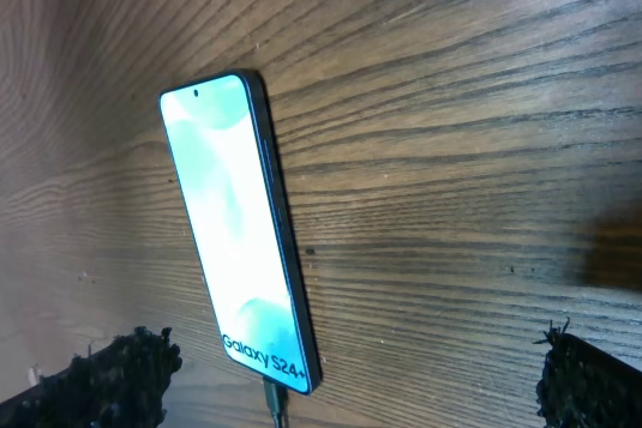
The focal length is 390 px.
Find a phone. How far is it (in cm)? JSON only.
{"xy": [214, 109], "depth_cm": 17.1}
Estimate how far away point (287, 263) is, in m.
0.174
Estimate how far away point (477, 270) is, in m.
0.129
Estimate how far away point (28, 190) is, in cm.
40.6
